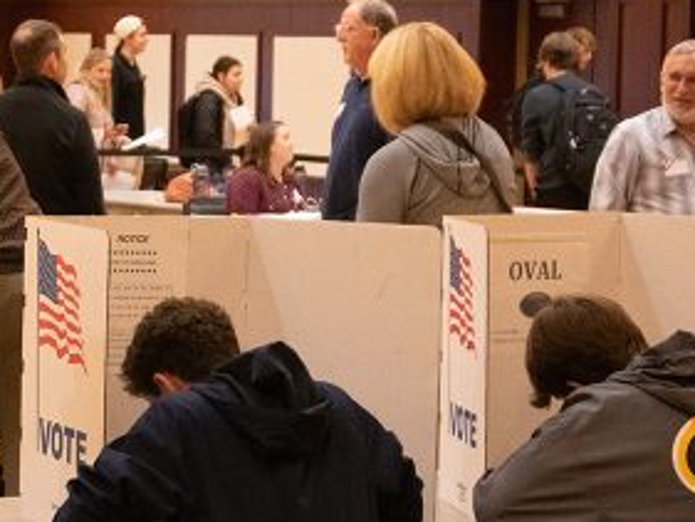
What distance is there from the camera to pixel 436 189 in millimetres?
7806

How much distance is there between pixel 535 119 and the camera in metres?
15.1

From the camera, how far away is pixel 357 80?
9.32 metres

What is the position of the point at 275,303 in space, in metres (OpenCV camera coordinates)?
(-0.12, 0.07, 6.28)

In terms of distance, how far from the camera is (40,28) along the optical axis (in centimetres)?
871

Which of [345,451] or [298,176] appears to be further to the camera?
[298,176]

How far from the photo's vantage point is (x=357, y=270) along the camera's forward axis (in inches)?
242

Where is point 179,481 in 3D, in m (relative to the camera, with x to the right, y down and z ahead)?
(-0.23, 0.30, 5.04)

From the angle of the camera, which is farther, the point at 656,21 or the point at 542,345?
the point at 656,21

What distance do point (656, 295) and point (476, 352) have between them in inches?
32.4

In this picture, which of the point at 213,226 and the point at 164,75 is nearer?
the point at 213,226

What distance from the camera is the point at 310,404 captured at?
5131 millimetres

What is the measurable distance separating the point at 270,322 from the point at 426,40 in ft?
5.62

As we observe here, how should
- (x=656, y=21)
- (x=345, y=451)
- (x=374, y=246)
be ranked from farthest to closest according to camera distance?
(x=656, y=21) → (x=374, y=246) → (x=345, y=451)

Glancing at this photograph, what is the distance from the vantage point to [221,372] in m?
5.15

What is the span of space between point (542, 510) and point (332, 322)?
0.85 meters

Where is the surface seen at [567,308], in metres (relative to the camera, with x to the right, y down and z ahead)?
(0.34, 0.07, 5.74)

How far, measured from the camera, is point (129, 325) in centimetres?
577

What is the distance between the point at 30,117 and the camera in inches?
341

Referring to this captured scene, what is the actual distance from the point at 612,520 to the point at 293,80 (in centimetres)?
2016

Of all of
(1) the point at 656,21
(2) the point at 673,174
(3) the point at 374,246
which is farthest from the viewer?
(1) the point at 656,21

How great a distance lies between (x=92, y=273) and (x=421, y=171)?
2390 mm

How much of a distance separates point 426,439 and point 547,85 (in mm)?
9117
